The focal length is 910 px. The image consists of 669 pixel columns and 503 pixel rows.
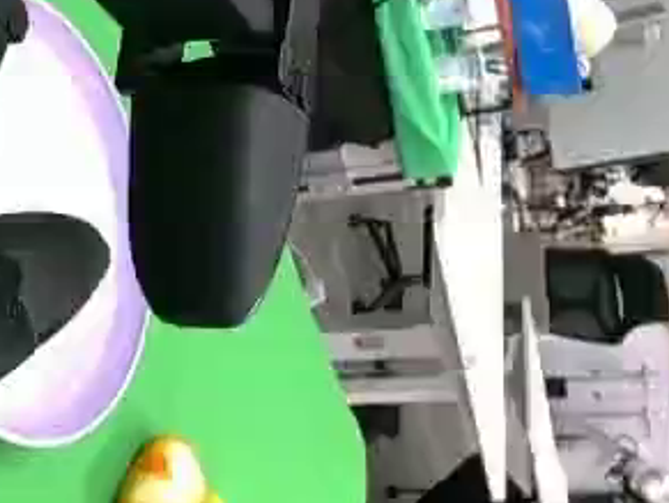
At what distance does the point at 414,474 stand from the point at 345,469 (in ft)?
9.36

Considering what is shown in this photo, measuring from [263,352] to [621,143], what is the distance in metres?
0.94

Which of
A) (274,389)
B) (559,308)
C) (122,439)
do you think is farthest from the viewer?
(559,308)

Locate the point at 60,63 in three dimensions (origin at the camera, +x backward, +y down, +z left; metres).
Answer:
(-0.412, -0.089, 0.129)

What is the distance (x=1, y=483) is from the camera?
36.7 centimetres

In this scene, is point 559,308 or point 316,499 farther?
point 559,308

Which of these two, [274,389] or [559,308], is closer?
[274,389]

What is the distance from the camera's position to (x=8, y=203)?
1.247 ft

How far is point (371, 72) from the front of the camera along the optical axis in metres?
1.08

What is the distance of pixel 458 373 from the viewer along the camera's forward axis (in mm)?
1368

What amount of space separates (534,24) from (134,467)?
33.54 inches

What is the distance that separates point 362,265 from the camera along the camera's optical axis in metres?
3.26

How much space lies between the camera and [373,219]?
3.39 metres

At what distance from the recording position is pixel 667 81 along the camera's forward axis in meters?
1.51

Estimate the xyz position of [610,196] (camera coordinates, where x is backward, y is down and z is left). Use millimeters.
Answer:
(-4739, -287, -1346)

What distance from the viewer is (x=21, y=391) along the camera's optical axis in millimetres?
372

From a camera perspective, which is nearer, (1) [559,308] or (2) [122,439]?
(2) [122,439]

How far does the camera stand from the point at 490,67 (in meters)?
1.18

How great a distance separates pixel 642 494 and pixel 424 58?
1.63m

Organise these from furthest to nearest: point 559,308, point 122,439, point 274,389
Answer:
point 559,308 > point 274,389 > point 122,439

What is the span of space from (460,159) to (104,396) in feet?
3.13

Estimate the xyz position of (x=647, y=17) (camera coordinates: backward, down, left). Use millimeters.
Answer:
(-1629, -411, -537)

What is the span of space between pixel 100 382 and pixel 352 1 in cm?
71.9
